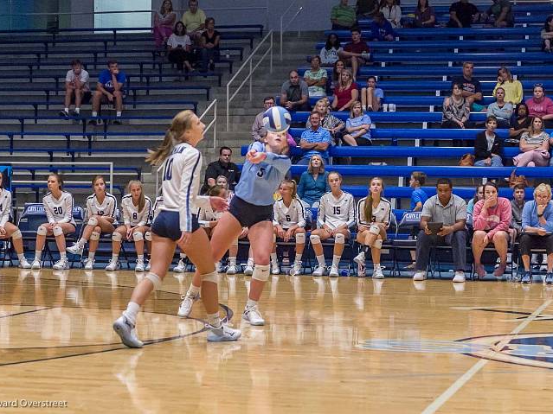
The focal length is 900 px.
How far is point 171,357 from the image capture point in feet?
20.6

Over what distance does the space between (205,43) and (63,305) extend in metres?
12.2

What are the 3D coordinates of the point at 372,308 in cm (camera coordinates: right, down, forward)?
(101, 107, 946)

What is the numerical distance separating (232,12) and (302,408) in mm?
19509

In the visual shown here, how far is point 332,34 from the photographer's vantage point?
19.5 metres

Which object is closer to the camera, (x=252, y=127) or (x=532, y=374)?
(x=532, y=374)

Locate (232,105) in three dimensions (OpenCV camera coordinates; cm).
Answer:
(-96, -222, 1964)

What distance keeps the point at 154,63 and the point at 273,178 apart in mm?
13554

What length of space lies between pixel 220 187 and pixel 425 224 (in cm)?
312

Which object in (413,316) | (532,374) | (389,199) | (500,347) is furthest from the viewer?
(389,199)

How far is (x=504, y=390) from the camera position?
5.16m

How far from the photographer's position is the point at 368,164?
54.4ft

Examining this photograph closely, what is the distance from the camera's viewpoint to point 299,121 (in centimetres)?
1760

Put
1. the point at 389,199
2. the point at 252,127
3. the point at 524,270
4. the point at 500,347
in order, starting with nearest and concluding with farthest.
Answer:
the point at 500,347
the point at 524,270
the point at 389,199
the point at 252,127

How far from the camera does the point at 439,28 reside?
20.4 m

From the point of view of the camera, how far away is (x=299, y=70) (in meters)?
19.7

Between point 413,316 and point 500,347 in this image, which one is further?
point 413,316

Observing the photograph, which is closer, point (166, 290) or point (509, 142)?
point (166, 290)

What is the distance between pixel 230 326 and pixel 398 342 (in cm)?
162

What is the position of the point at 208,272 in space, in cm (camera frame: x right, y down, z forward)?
(-52, 51, 697)

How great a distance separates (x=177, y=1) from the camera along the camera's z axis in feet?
76.7

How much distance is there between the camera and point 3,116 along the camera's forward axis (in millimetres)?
19826

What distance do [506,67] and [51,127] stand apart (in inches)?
383
